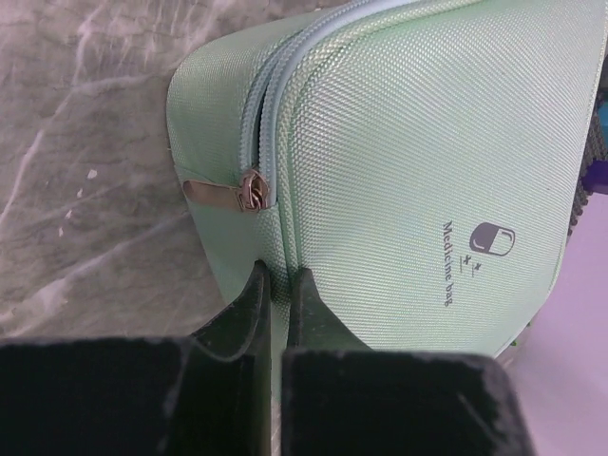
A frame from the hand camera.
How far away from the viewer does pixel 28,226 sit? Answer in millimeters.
Close to 157 mm.

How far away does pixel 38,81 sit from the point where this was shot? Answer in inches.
Approximately 5.6 in.

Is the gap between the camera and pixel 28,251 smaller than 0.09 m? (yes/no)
no

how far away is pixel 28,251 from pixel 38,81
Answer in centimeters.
It's about 7.1 cm.

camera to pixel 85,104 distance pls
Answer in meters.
It's roughly 0.155 m from the lens.

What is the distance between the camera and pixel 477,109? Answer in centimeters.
Looks like 15.9 cm.

